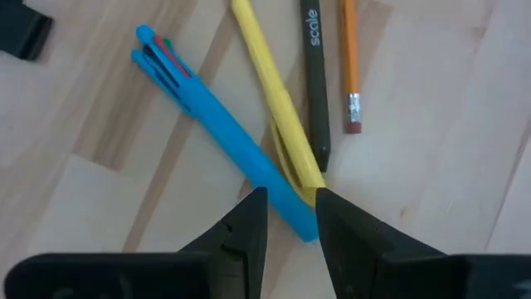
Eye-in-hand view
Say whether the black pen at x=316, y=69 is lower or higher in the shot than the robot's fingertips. The black pen at x=316, y=69 is higher in the shot.
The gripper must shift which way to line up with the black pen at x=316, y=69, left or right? Right.
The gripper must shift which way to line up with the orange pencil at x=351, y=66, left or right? Right.
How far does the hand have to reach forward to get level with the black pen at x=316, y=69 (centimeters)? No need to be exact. Approx. 5 centimeters.
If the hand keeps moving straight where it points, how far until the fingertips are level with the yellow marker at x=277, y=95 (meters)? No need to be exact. Approx. 0.04 meters.
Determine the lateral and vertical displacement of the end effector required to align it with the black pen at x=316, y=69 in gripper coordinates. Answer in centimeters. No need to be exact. 1 centimeter to the right, 5 centimeters up.
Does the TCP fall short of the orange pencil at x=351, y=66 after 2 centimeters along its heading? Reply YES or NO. YES.
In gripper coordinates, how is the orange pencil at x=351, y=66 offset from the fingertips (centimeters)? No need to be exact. 3 centimeters to the right, 5 centimeters up, 5 centimeters forward.
